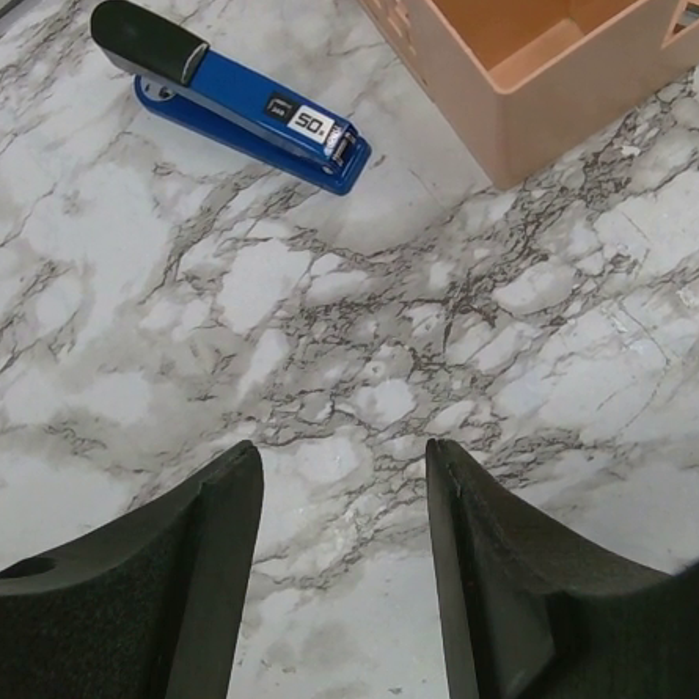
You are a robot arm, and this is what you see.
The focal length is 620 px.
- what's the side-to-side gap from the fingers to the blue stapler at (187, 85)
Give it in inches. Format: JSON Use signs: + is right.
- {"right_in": -3.3}
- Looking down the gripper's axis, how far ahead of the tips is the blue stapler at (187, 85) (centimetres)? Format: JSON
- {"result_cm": 22.5}
